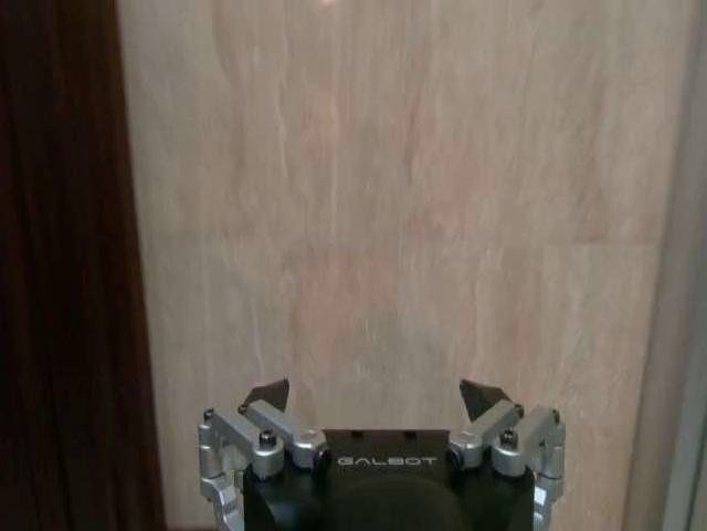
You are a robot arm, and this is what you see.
Operator: Distance of pixel (618, 206) from camera < 59 centimetres?
a. Yes b. No
Robot: a.
Operator: Tell me the distance from the viewpoint to pixel (591, 299).
a. 5.9 centimetres b. 36.8 centimetres c. 20.0 centimetres d. 10.8 centimetres
Robot: b.
Operator: How far does the camera sit from pixel (595, 65)?
a. 32.7 centimetres b. 15.9 centimetres
Robot: a.
Operator: Compute the depth of pixel (180, 134) in camera coordinates.
a. 69.8 centimetres b. 34.1 centimetres
Robot: b.
Operator: How far off is pixel (249, 132) from whoever took this picture?
a. 34.1 centimetres b. 16.5 centimetres
Robot: a.
